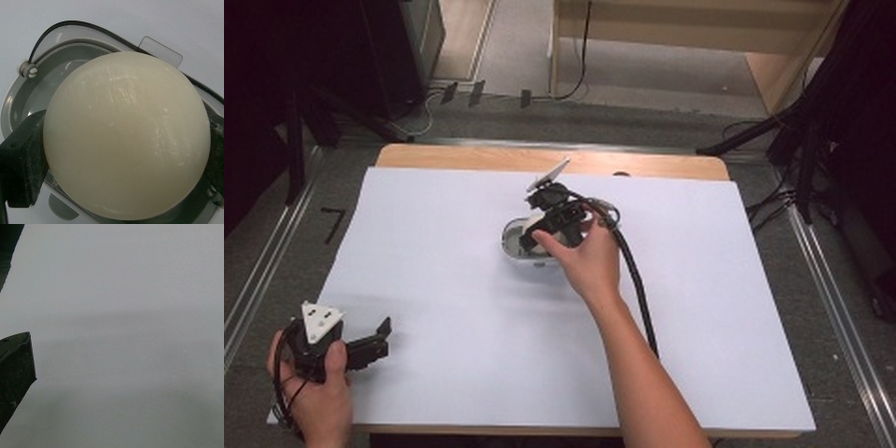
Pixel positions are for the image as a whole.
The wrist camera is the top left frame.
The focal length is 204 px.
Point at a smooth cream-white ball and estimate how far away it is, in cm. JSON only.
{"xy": [125, 135], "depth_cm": 7.1}
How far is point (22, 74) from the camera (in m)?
0.11
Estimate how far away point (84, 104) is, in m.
0.07
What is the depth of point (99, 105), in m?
0.07
